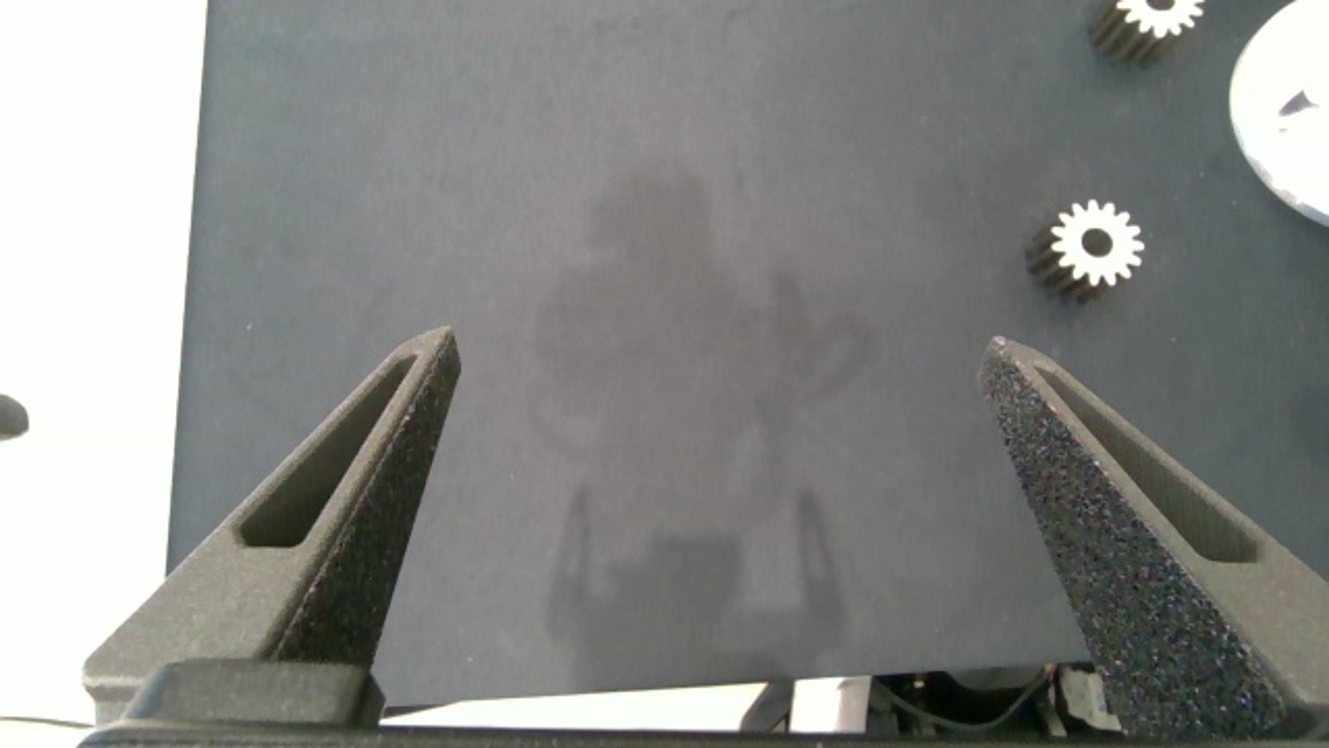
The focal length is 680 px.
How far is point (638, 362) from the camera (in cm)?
33.6
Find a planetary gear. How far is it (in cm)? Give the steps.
Location: (1087, 248)
Endpoints: (1060, 223), (1116, 279)
Span in the image = sqrt((1116 - 1060)**2 + (279 - 223)**2) = 79 px
True span ~ 3.6 cm
Distance from the camera = focal length * true span / span in the image = 680 * 3.6 / 79 = 31.0 cm
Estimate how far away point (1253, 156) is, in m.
0.340
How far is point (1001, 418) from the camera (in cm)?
11.9
